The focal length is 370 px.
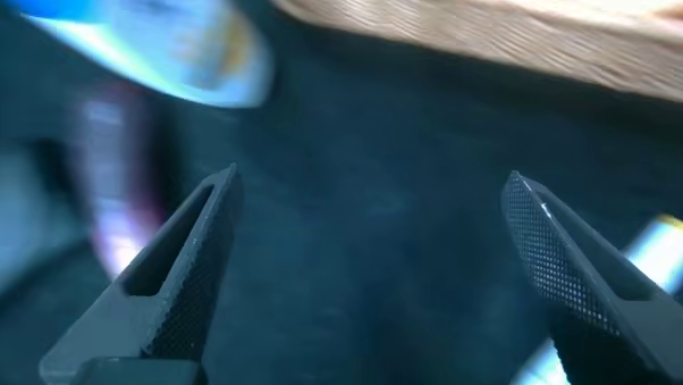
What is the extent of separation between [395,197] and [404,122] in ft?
0.152

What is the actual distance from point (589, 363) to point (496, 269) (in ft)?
0.477

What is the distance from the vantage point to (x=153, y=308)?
7.5 cm

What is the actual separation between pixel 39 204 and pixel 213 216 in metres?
0.206

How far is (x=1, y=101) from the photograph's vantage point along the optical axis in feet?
0.894

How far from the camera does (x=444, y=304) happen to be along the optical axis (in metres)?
0.224

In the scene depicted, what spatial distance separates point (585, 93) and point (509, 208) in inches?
5.38

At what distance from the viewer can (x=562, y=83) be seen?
0.213 m

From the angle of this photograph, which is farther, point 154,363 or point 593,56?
point 593,56

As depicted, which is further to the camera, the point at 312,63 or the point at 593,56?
the point at 312,63

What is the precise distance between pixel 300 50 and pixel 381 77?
0.183 feet

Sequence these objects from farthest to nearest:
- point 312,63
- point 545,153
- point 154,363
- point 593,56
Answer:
point 312,63 > point 545,153 > point 593,56 > point 154,363

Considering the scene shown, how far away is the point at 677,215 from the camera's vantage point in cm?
20.3

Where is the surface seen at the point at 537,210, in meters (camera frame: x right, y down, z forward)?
(0.056, 0.005, 0.104)

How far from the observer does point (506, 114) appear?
0.218 meters

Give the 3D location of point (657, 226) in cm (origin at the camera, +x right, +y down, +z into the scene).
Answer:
(17.9, 1.9, 20.5)

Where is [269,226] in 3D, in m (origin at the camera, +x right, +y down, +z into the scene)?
(-0.047, 0.022, 0.241)

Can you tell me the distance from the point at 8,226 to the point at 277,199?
17.3cm

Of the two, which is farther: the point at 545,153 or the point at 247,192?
the point at 247,192

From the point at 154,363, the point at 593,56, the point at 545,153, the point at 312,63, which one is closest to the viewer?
the point at 154,363

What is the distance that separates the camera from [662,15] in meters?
0.173

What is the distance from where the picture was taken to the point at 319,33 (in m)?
0.236

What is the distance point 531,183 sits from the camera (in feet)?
0.370
